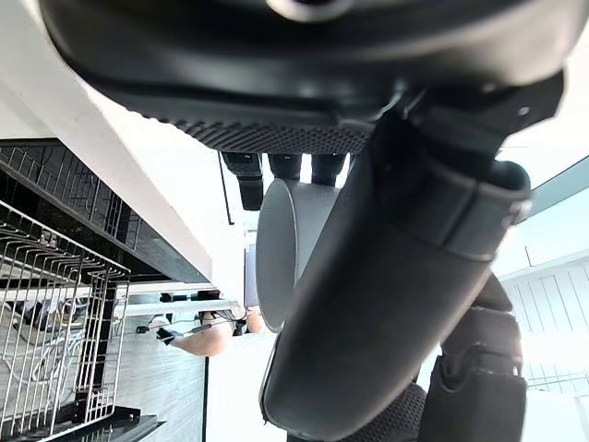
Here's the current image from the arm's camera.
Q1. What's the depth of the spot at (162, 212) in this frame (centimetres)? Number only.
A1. 29.3

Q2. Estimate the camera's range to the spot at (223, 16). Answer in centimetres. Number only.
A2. 3.9

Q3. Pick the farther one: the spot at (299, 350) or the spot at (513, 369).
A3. spot at (513, 369)

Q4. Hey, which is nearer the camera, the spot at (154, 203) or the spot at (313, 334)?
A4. spot at (313, 334)

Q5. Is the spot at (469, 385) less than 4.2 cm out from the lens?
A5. no

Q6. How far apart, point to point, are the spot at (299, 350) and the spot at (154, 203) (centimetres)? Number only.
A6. 25.5

